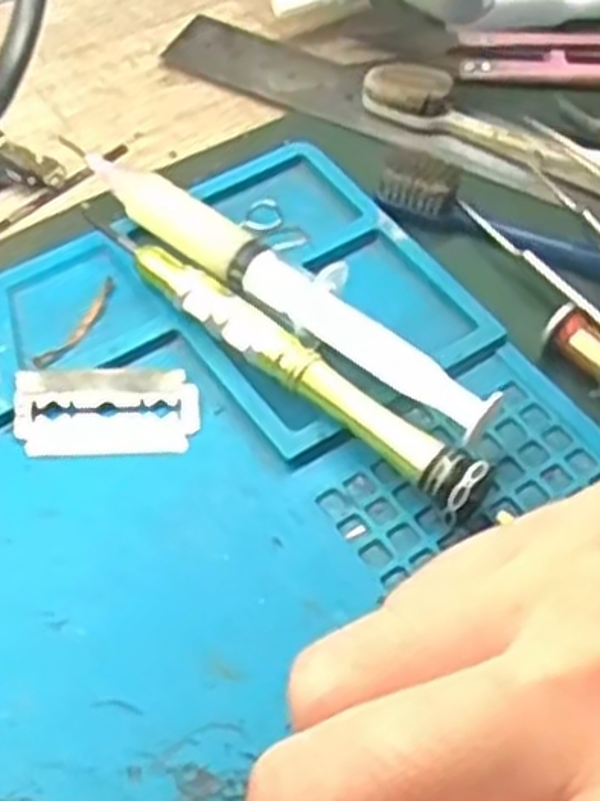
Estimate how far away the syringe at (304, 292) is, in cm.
27.3
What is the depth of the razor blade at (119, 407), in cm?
25.6
